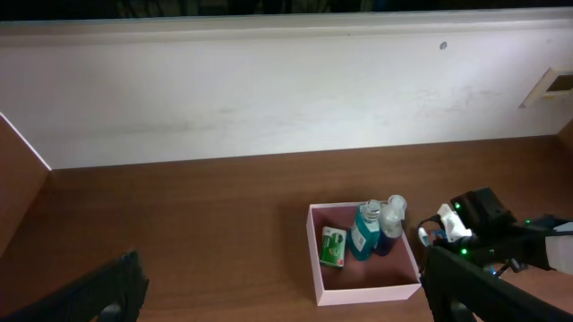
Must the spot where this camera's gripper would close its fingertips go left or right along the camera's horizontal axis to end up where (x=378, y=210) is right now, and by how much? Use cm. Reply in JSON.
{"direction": "right", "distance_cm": 17.9}

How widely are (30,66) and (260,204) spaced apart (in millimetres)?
599

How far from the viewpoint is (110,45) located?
613 mm

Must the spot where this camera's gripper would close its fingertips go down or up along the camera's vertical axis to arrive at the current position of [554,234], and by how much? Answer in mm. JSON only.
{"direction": "down", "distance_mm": 64}

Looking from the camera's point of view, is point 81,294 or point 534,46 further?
point 534,46

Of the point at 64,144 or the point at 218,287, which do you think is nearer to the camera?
the point at 218,287

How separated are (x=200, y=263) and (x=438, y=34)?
762 mm

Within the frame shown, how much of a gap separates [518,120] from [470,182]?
0.994 feet

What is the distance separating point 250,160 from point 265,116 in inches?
5.98

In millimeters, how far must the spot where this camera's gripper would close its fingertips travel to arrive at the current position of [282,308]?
564

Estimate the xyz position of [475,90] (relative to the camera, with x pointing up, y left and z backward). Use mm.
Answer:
(201, -531, -813)

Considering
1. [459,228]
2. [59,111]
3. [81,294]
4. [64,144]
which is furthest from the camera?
[64,144]

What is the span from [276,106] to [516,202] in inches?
27.83

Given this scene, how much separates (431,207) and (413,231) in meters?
0.100

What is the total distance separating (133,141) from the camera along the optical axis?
79.5cm

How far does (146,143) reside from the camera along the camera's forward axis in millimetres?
805

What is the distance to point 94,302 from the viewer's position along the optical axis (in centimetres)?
7.1

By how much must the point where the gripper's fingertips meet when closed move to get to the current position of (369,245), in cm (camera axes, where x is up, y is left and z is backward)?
(-14.2, -17.2, -51.3)

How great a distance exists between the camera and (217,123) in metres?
0.785

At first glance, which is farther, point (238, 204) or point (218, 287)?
point (238, 204)

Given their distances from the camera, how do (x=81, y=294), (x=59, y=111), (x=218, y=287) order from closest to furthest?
(x=81, y=294), (x=218, y=287), (x=59, y=111)

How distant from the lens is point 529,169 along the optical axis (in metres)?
0.875

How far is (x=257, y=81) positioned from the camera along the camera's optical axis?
0.710 m

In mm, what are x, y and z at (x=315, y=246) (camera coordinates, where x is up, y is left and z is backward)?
(-171, -56, -588)

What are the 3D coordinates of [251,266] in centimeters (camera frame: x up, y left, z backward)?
(-23.4, 8.2, -65.0)

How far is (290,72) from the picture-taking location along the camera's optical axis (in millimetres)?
702

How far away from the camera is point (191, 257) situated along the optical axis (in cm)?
65.9
